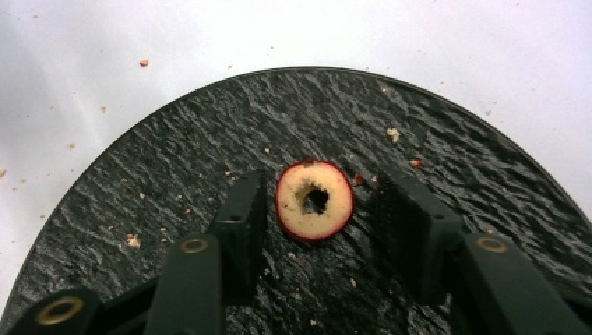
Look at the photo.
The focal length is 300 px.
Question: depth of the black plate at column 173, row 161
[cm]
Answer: 13 cm

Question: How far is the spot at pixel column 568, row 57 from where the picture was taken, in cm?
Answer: 14 cm

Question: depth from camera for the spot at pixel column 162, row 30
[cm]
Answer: 17 cm

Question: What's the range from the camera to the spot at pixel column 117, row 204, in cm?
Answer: 12 cm

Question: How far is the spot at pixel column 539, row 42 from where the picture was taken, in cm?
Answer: 14 cm

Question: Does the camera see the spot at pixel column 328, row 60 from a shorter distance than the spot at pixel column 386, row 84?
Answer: nope

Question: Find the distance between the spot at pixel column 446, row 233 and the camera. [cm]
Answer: 7 cm

